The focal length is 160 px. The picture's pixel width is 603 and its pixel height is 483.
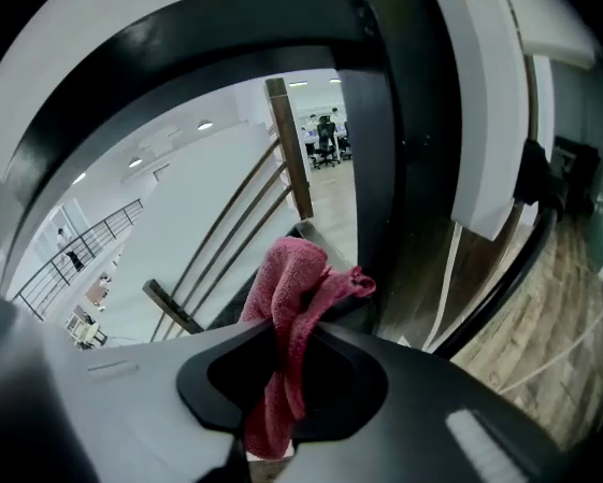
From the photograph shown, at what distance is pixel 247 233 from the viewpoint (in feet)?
4.854

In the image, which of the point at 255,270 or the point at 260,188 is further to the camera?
the point at 255,270

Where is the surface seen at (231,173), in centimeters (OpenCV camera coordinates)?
(-57.1, -56.4, 121.3)

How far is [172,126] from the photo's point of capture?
348.4cm

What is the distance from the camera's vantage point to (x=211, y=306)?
5.812 ft

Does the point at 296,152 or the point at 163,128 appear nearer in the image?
the point at 296,152

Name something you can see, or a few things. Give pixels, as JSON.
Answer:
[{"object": "cloth", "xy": [290, 308]}, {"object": "dark rail", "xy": [398, 133]}]

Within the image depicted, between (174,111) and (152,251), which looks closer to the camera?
(152,251)

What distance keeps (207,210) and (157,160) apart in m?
6.003

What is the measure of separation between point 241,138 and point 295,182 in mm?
571

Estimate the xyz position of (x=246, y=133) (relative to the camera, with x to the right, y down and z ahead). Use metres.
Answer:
(-0.426, -0.864, 1.116)

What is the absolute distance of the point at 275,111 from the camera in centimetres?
101.5

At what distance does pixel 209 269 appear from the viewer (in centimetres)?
152.0

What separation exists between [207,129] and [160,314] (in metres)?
5.592

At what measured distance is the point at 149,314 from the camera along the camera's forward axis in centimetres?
160.3

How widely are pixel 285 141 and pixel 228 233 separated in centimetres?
94.7

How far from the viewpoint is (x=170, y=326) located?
68.67 inches

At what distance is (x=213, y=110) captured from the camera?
3.818 meters
